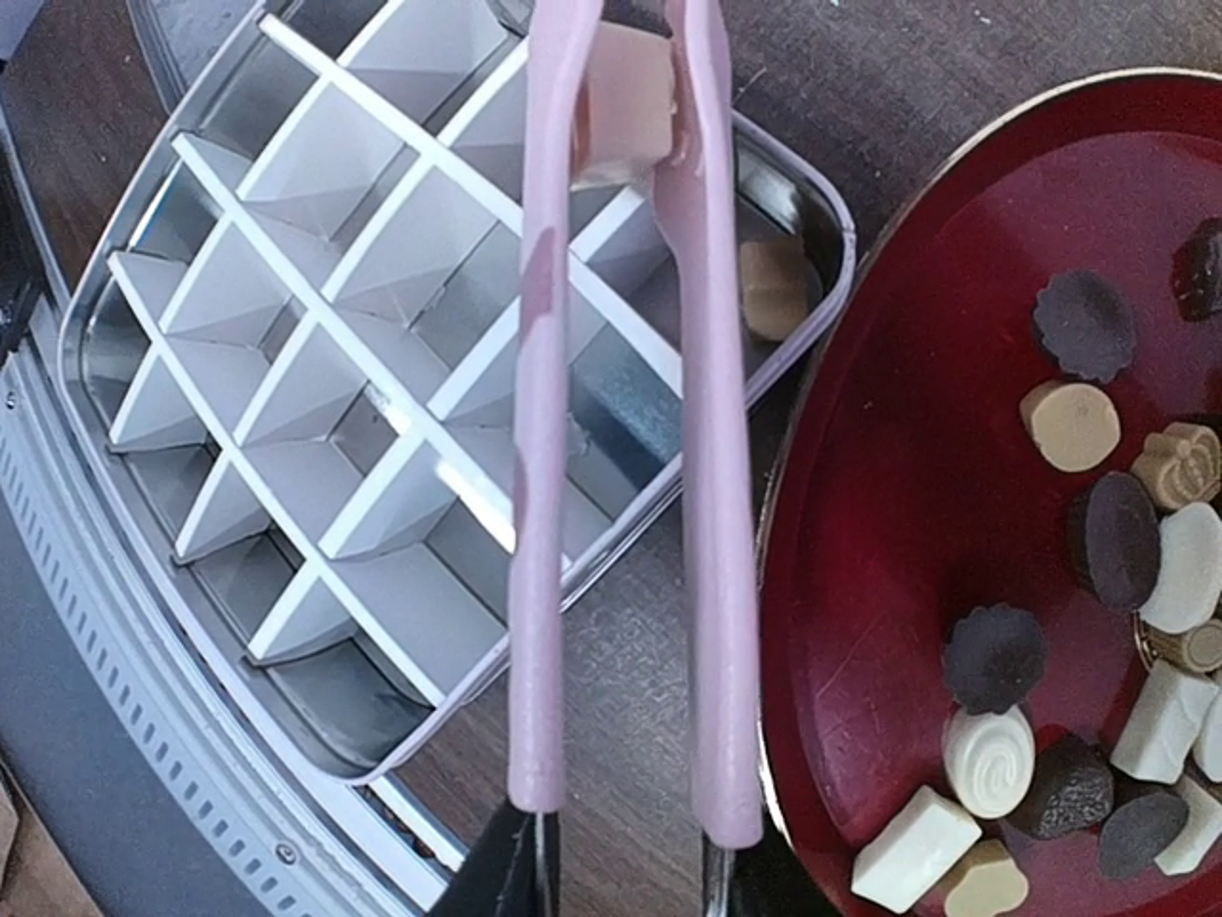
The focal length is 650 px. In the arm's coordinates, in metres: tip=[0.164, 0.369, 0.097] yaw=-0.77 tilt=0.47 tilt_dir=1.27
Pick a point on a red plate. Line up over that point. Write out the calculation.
Red plate: at (919, 507)
Where the gripper would land: (699, 647)
Gap right in the picture ~ 0.060 m
Gap up in the picture ~ 0.039 m
Picture right, in the arm's axes = (cos(yaw), sin(yaw)) = (cos(-0.77), sin(-0.77)) = (0.718, -0.696)
Picture up, in the arm's axes = (-sin(yaw), cos(yaw)) = (0.696, 0.718)
Move = gap right * picture right + gap up * picture up = 0.060 * (0.718, -0.696) + 0.039 * (0.696, 0.718) = (0.070, -0.014) m
Target = tip + move = (0.164, 0.369) + (0.070, -0.014) = (0.234, 0.355) m
Length of the move = sqrt(0.070**2 + (-0.014)**2) = 0.071 m
Lined up to begin with (within 0.02 m)? 0.071 >= 0.02, so no
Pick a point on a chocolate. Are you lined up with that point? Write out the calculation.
Chocolate: at (1083, 319)
Where the gripper would land: (699, 647)
Gap right in the picture ~ 0.102 m
Gap up in the picture ~ 0.084 m
Picture right, in the arm's axes = (cos(yaw), sin(yaw)) = (cos(-0.77), sin(-0.77)) = (0.718, -0.696)
Picture up, in the arm's axes = (-sin(yaw), cos(yaw)) = (0.696, 0.718)
Move = gap right * picture right + gap up * picture up = 0.102 * (0.718, -0.696) + 0.084 * (0.696, 0.718) = (0.132, -0.011) m
Target = tip + move = (0.164, 0.369) + (0.132, -0.011) = (0.296, 0.358) m
Length of the move = sqrt(0.132**2 + (-0.011)**2) = 0.132 m
Lined up (within 0.02 m)? 0.132 >= 0.02, so no
